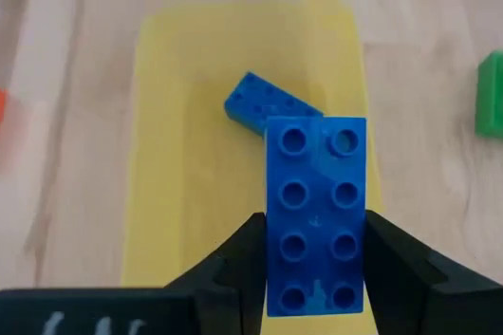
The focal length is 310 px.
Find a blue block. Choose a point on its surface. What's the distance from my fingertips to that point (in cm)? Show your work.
Where the fingertips would meet: at (308, 225), depth ≈ 10.9 cm
Blue block: at (316, 209), depth ≈ 9.2 cm
Forward = object depth - fingertip depth = 9.2 - 10.9 = -1.7 cm
Right of the fingertips ≈ 0.1 cm
Down from the fingertips ≈ -0.8 cm
Total distance = √(forward² + right² + down²) = √((-1.7)² + 0.1² + (-0.8)²) = 1.9 cm
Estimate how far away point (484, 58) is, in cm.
24.6
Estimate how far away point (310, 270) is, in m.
0.092
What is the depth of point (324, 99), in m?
0.231
